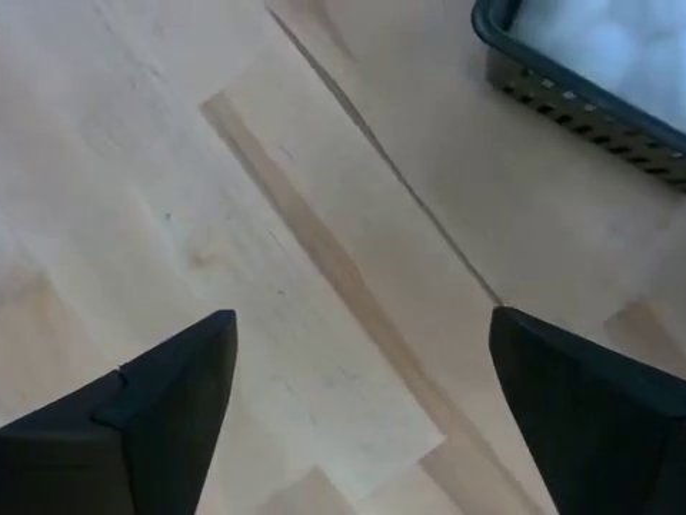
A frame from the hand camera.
From the viewpoint of this shot, is the point at (408, 128) under 11 in away?
Yes.
What's the distance from my viewpoint to the point at (348, 455)?
Approx. 6.9 in.
Distance between the point at (339, 33) and the point at (665, 434) please
Approx. 6.5 in.
Quick sanity check: the point at (179, 485) more than 1.2 in out from the camera?
Yes.
Checking: how far is the point at (658, 421) from my camera right now?
Approx. 2.4 in.
distance from camera to the point at (207, 166)?
Approx. 7.0 in.
i need the depth for the point at (339, 33)
Approx. 7.0 in.
If I'm looking through this camera, how far away is the point at (665, 434)?
Approx. 2.4 in.
